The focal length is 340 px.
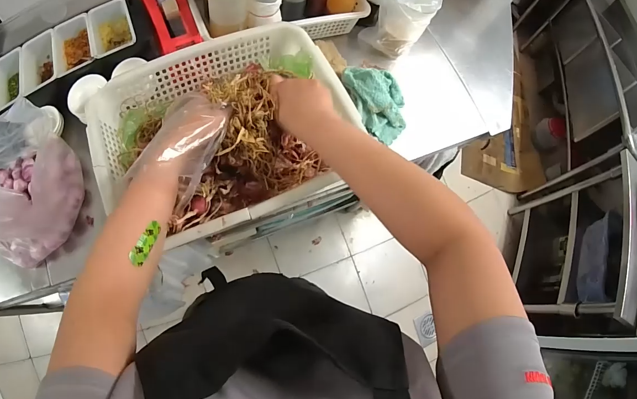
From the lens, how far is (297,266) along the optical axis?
1.288m

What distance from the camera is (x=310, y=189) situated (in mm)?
432

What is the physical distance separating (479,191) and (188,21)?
4.752 ft

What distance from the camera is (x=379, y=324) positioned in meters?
0.282

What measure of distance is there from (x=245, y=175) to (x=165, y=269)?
393 mm

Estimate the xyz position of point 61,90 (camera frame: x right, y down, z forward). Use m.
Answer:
(-0.415, -0.190, 0.422)

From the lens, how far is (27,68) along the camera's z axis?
1.313 ft

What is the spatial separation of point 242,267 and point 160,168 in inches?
38.37

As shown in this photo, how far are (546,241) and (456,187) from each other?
497 millimetres

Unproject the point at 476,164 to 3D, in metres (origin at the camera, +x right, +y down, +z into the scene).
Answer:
(0.785, -0.169, 1.531)

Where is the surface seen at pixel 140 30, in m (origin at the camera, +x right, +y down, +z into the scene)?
(-0.277, -0.284, 0.449)

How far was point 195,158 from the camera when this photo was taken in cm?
36.4

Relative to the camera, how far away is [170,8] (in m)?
0.458

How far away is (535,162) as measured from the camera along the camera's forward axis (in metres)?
1.478

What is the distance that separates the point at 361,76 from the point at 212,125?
11.23 inches

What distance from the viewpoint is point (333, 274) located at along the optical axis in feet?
4.305

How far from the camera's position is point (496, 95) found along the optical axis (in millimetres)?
669

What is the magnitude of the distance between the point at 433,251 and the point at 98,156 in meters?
0.406
